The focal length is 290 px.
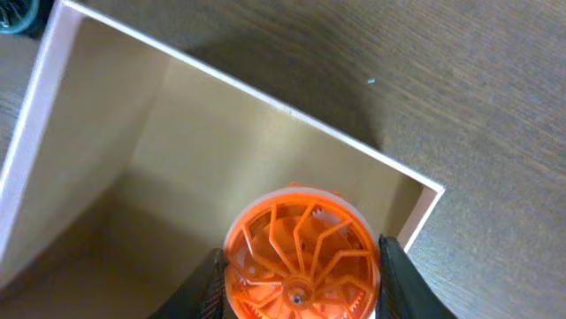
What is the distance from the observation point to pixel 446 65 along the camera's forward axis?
209 mm

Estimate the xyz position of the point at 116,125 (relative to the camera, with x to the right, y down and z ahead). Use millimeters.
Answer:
(-114, -23, 199)

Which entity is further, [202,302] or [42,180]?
[42,180]

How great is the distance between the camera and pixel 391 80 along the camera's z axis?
21.4cm

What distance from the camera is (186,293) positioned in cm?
6.6

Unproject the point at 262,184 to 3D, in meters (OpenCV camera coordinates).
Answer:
(-0.015, 0.021, 0.232)

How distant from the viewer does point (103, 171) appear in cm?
20.8

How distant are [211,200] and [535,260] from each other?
257 millimetres

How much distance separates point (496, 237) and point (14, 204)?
0.315 metres

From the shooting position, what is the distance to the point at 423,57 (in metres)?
0.210

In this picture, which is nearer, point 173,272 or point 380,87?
point 380,87

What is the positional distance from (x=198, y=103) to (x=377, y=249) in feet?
0.611

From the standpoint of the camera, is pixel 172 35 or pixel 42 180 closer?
pixel 42 180

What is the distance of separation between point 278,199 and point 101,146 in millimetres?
161

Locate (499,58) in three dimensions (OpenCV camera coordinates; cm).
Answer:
(15.8, -7.2, 20.5)

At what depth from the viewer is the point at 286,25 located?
217 mm

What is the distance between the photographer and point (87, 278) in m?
0.224

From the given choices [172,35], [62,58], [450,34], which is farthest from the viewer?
[172,35]

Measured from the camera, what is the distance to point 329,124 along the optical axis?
0.729ft

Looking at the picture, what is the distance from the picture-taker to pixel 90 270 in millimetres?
233

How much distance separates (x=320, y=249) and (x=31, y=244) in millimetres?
186

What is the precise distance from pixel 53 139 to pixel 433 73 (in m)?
0.246

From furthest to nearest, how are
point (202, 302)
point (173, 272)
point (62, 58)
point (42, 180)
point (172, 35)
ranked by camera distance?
point (173, 272)
point (172, 35)
point (42, 180)
point (62, 58)
point (202, 302)
